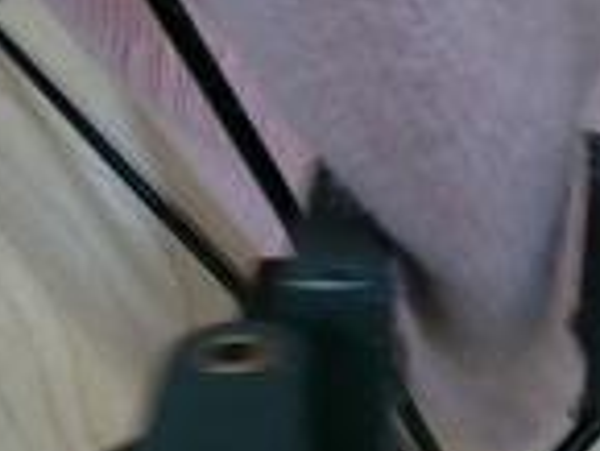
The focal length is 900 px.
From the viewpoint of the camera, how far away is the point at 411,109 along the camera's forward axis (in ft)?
0.265

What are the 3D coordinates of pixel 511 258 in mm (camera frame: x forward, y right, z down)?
(93, 22, 3)

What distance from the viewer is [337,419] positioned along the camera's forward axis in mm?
81

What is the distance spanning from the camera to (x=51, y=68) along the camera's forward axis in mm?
234

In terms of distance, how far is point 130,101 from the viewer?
0.226m

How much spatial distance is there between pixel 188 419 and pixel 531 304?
50 millimetres

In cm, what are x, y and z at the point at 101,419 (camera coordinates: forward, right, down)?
(18.9, -3.8, 3.8)

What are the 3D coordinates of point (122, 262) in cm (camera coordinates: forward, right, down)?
(20.5, -3.8, 0.8)

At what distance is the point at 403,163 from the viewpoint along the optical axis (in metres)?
0.085

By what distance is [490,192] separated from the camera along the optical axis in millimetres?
87

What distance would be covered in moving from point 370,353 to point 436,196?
17 mm

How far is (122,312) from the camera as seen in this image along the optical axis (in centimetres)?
19.9

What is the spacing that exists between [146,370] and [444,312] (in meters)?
0.105

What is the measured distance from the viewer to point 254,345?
0.074 metres

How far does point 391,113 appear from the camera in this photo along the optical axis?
8.1cm

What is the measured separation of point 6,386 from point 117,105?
7.1 centimetres
